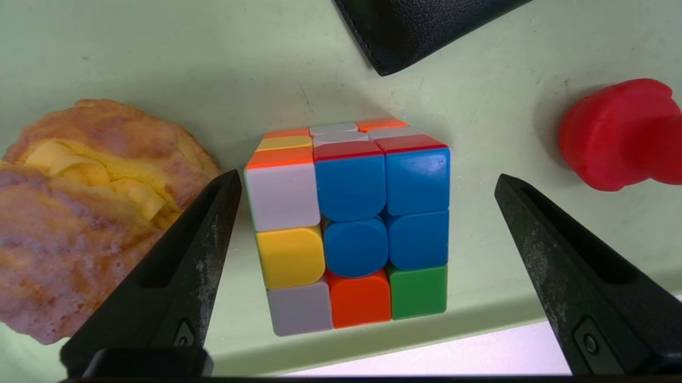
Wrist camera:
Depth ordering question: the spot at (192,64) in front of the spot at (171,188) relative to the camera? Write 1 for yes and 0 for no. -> 0
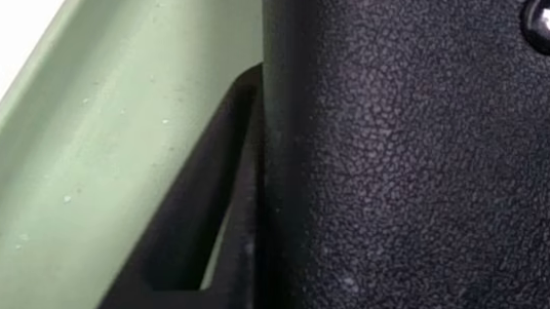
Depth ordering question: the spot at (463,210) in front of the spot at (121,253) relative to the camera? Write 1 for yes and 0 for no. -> 1
